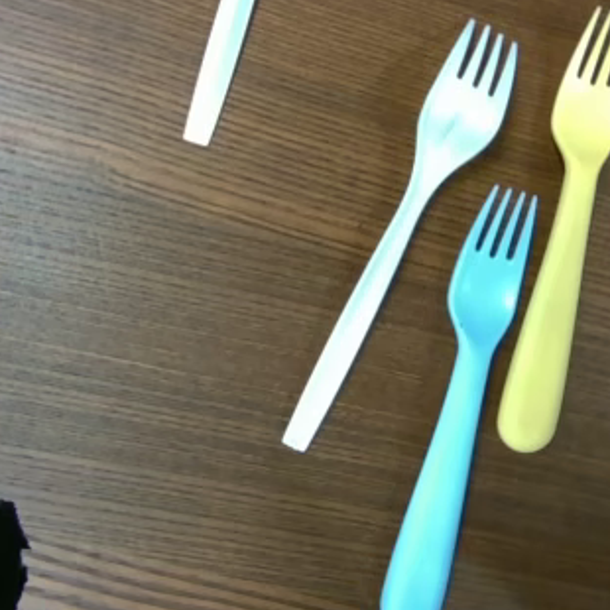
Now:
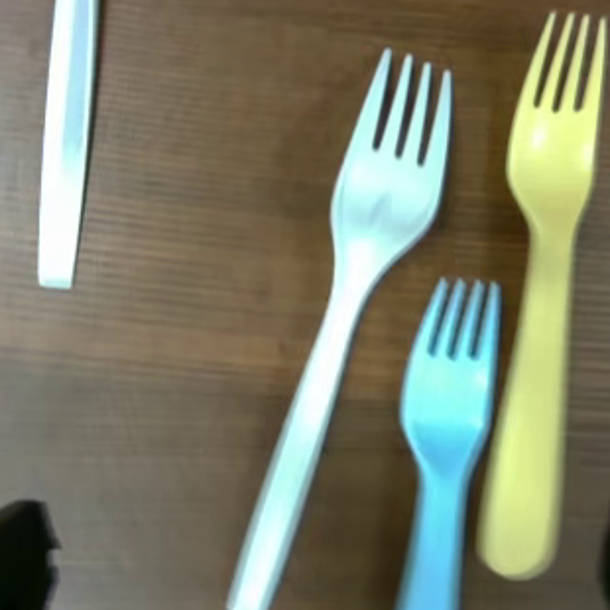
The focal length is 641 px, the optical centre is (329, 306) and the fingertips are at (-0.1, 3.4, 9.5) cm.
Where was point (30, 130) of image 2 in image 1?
[201, 25]
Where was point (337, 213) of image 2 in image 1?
[421, 128]
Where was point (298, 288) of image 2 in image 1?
[379, 183]
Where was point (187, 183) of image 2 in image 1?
[311, 86]
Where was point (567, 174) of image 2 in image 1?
[597, 129]
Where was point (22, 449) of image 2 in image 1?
[141, 264]
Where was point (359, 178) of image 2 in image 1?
[440, 102]
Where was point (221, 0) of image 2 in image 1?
out of view
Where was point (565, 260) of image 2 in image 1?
[589, 194]
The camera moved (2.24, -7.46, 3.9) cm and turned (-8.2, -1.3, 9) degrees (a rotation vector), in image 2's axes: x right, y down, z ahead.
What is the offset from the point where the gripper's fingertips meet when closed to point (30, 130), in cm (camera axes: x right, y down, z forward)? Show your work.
Same point in image 1: (201, 25)
Lens distortion: small
Without the rotation = (201, 25) rotated by (8.2, 1.3, -9) degrees = (154, -65)
Shift in y = -65 - 130 = -195 px
Pixels from centre = -65 - 306 = -371 px
Depth = (focal length * move down - pixels from centre * move ahead) / shift = (641 * (-7.46) - (-371) * 3.9) / (-195) = (-4781.86 - (-1446.9)) / (-195) = -3334.96 / (-195) = 17.1 cm
Right of the camera = (x - centre x) * depth / focal length = (30 - 329) * 17.1 / 641 = -8.0 cm
Down from the camera = (y - centre y) * depth / focal length = (130 - 306) * 17.1 / 641 = -4.7 cm
From the fingertips = (right, down, depth) - fingertips = (-8.0, -4.7, 17.1) - (-0.1, 3.4, 9.5) = (-7.9, -8.1, 7.6) cm
If I closed now, would that point be between the fingertips? no
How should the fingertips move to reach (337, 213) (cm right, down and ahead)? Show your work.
Same point in image 1: (421, 128)
Lens distortion: small
Without the rotation = (421, 128) rotated by (8.2, 1.3, -9) degrees = (403, 10)
Shift in y = 10 - 213 = -203 px
Pixels from centre = 10 - 306 = -296 px
Depth = (focal length * move down - pixels from centre * move ahead) / shift = (641 * (-7.46) - (-296) * 3.9) / (-203) = (-4781.86 - (-1154.4)) / (-203) = -3627.46 / (-203) = 17.9 cm
Right of the camera = (x - centre x) * depth / focal length = (337 - 329) * 17.9 / 641 = 0.2 cm
Down from the camera = (y - centre y) * depth / focal length = (213 - 306) * 17.9 / 641 = -2.6 cm
From the fingertips = (right, down, depth) - fingertips = (0.2, -2.6, 17.9) - (-0.1, 3.4, 9.5) = (0.3, -6.0, 8.4) cm
If I closed now, would that point be between the fingertips? no
